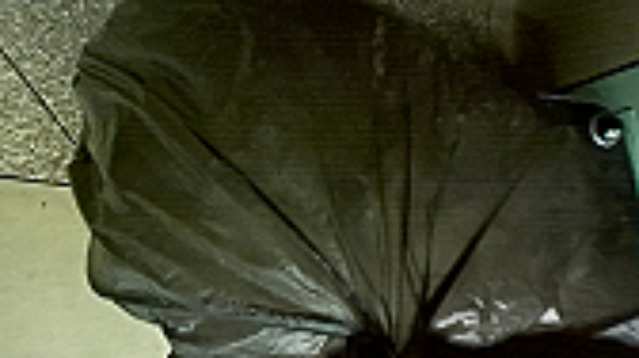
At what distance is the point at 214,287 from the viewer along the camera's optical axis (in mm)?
142

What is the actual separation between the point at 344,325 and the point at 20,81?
770 mm

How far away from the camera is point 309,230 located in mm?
131

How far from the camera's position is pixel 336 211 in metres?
0.132

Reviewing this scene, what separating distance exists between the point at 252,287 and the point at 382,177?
0.221 feet

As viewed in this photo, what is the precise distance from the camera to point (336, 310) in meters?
0.126

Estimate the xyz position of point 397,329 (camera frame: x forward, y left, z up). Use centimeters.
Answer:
(12.4, -2.8, -5.4)

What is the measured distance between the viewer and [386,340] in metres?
0.121

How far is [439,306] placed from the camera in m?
0.130

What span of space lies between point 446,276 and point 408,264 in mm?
16

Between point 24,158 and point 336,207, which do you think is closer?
point 336,207

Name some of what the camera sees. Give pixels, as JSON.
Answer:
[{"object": "dark plastic trash bag", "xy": [287, 173]}]

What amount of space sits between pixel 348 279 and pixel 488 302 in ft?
0.183

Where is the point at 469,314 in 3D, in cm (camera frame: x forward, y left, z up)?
(13.1, -5.7, -5.1)

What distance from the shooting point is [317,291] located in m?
0.128

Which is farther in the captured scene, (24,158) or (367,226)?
(24,158)

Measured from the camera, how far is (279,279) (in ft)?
0.434
